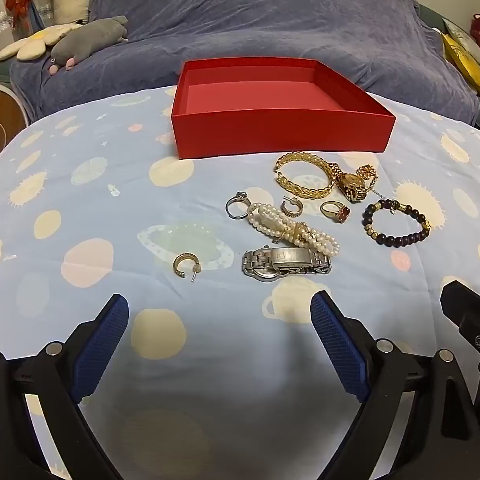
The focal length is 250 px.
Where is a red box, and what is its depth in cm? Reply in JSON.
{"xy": [280, 122], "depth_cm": 21.1}
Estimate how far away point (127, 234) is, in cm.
18.5
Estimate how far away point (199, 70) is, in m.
0.36
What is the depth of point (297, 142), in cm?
22.9
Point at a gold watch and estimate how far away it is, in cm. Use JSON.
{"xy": [349, 186], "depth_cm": 18.9}
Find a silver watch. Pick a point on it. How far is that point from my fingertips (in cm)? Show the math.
Where the fingertips would meet: pixel (221, 294), depth ≈ 13.1 cm
Silver watch: pixel (284, 261), depth ≈ 14.3 cm
Forward = object depth − fingertip depth = 14.3 − 13.1 = 1.2 cm
Right of the fingertips ≈ 3.7 cm
Down from the fingertips ≈ -1.6 cm
Total distance = √(forward² + right² + down²) = √(1.2² + 3.7² + (-1.6)²) = 4.2 cm
